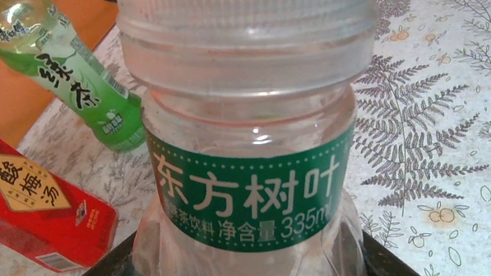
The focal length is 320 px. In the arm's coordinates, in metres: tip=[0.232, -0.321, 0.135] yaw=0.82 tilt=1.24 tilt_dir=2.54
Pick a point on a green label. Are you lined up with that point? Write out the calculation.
Green label: pixel (251, 205)
Going straight down, the gripper lands at: (248, 237)
Error right in the picture ≈ 0.013 m
Error up in the picture ≈ -0.006 m, after correcting for the viewing angle (in raw pixels, the point is above the landing spot)
Picture right, in the arm's axes = (cos(yaw), sin(yaw)) = (cos(0.82), sin(0.82)) = (0.682, 0.731)
Picture up, in the arm's axes = (-sin(yaw), cos(yaw)) = (-0.731, 0.682)
Move = error right · picture right + error up · picture up = 0.013 · (0.682, 0.731) + (-0.006) · (-0.731, 0.682) = (0.013, 0.005) m
Target = tip + move = (0.232, -0.321) + (0.013, 0.005) = (0.245, -0.316) m
Length of the move = √(0.013² + 0.005²) = 0.014 m
Lined up (within 0.02 m)? 0.014 < 0.02, so yes
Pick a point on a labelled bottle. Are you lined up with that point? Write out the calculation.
Labelled bottle: pixel (247, 26)
Going straight down, the gripper lands at: (248, 237)
Error right in the picture ≈ 0.025 m
Error up in the picture ≈ 0.013 m
Picture right, in the arm's axes = (cos(yaw), sin(yaw)) = (cos(0.82), sin(0.82)) = (0.682, 0.731)
Picture up, in the arm's axes = (-sin(yaw), cos(yaw)) = (-0.731, 0.682)
Move = error right · picture right + error up · picture up = 0.025 · (0.682, 0.731) + 0.013 · (-0.731, 0.682) = (0.008, 0.027) m
Target = tip + move = (0.232, -0.321) + (0.008, 0.027) = (0.240, -0.294) m
Length of the move = √(0.008² + 0.027²) = 0.028 m
Lined up (within 0.02 m)? 0.028 ≥ 0.02, so no
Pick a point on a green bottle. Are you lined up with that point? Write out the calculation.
Green bottle: pixel (24, 30)
Going straight down, the gripper lands at: (248, 237)
Error right in the picture ≈ -0.182 m
Error up in the picture ≈ 0.192 m
Picture right, in the arm's axes = (cos(yaw), sin(yaw)) = (cos(0.82), sin(0.82)) = (0.682, 0.731)
Picture up, in the arm's axes = (-sin(yaw), cos(yaw)) = (-0.731, 0.682)
Move = error right · picture right + error up · picture up = -0.182 · (0.682, 0.731) + 0.192 · (-0.731, 0.682) = (-0.264, -0.002) m
Target = tip + move = (0.232, -0.321) + (-0.264, -0.002) = (-0.032, -0.323) m
Length of the move = √((-0.264)² + (-0.002)²) = 0.264 m
Lined up (within 0.02 m)? 0.264 ≥ 0.02, so no
